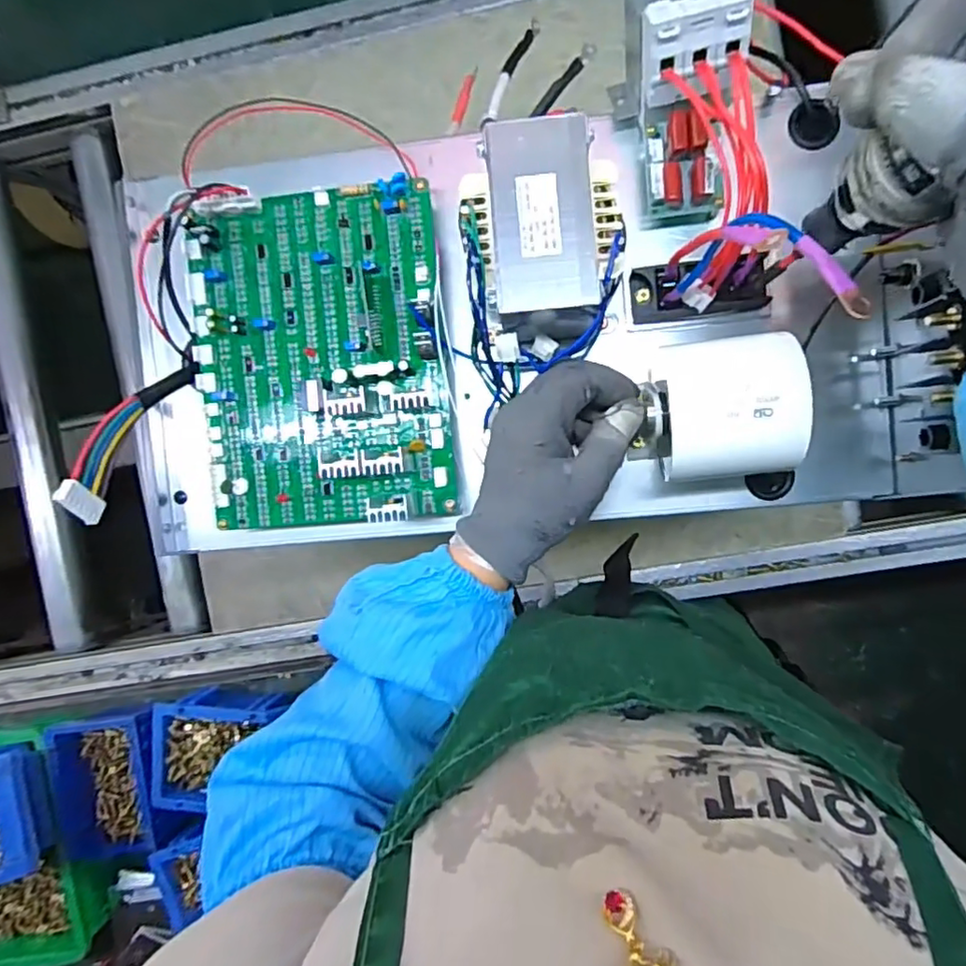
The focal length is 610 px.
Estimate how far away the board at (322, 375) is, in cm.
38.1
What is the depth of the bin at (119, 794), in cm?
62.1
